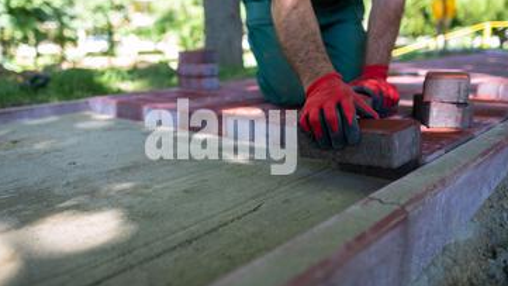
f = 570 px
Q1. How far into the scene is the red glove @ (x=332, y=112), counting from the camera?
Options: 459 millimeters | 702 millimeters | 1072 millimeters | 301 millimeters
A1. 1072 millimeters

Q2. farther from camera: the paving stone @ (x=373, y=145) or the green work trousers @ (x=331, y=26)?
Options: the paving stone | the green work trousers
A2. the green work trousers

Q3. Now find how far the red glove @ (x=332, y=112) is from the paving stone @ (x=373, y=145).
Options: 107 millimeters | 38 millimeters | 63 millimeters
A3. 107 millimeters

